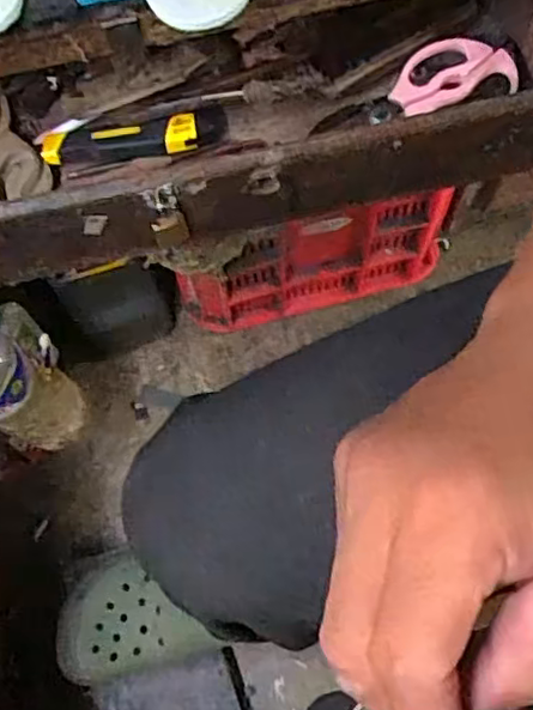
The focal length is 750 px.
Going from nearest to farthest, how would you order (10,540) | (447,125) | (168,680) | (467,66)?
(447,125), (467,66), (168,680), (10,540)

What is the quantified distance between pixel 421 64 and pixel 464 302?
0.873 ft

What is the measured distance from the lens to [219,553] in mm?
389

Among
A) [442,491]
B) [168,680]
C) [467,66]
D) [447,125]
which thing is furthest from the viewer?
[168,680]

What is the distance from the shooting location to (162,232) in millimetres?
540

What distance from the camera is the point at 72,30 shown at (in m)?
0.49

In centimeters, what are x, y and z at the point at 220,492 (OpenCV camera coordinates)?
(-2.4, 7.2, 40.2)

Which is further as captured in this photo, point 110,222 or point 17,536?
point 17,536

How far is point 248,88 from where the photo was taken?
1.874 feet

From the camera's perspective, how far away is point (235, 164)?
513mm

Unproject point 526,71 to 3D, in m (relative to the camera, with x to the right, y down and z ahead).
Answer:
(0.215, -0.234, 0.596)

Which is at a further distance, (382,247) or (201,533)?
(382,247)

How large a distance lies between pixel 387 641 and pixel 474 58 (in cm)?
51.4

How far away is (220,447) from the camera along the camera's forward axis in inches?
16.40

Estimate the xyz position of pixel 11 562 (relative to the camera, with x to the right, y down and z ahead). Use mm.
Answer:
(-294, 237, 896)

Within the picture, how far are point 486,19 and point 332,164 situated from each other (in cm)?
23.6

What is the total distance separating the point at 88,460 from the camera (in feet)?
3.14

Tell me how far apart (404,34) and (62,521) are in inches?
26.96

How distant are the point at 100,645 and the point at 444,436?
2.152 feet

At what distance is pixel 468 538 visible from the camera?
0.665 ft

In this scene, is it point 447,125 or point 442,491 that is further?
point 447,125

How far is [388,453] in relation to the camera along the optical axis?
222 mm

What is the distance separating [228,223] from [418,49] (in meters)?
0.22
